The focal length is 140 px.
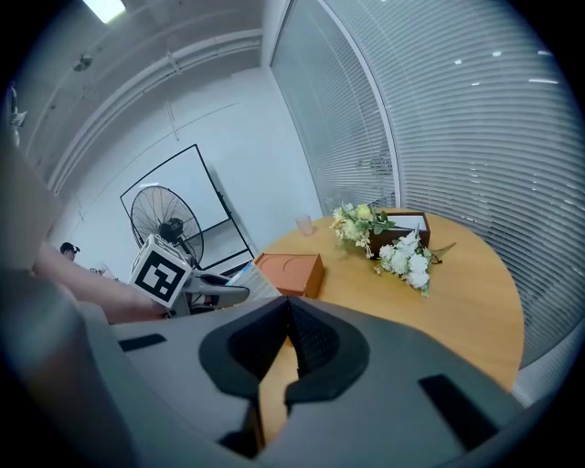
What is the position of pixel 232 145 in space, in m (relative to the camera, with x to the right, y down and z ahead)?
(-0.742, -1.067, 1.500)

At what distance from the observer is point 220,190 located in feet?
5.423

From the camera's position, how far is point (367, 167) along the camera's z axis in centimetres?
82.5

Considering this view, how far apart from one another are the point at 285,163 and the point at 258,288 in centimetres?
173.8

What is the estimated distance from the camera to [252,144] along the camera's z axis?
1543 millimetres

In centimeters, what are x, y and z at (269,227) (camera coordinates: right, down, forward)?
(-32.3, -5.1, 196.0)

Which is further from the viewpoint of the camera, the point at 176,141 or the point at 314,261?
the point at 176,141

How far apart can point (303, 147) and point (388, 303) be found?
1721mm

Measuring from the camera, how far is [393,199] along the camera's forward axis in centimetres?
73.7

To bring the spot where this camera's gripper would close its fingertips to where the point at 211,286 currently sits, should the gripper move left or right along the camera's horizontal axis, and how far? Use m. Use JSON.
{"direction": "left", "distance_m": 0.124}

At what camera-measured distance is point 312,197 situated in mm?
1897

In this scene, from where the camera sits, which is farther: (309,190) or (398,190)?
(309,190)

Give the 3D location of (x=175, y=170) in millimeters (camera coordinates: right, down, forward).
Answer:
(-1297, -676, 1208)

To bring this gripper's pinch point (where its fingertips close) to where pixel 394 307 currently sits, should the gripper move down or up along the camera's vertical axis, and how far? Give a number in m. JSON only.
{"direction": "down", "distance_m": 0.138}

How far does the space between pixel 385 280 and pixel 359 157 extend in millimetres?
849

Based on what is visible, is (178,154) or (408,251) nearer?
(408,251)

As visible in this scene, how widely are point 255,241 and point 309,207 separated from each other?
938 mm

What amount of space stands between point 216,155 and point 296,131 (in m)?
1.051

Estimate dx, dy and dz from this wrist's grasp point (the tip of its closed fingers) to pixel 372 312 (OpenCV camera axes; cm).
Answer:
(20.8, 15.0, 18.0)

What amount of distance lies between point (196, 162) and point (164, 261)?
5.338 ft

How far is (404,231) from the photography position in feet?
1.125

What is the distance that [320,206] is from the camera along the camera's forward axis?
6.294 ft

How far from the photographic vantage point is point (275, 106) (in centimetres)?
142.4

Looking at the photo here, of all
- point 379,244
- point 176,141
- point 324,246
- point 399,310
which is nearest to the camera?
point 399,310

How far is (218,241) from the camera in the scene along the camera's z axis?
1.813 metres

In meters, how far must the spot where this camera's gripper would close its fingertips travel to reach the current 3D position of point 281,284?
0.303

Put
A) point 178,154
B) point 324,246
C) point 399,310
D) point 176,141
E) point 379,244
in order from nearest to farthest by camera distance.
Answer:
point 399,310 → point 379,244 → point 324,246 → point 178,154 → point 176,141
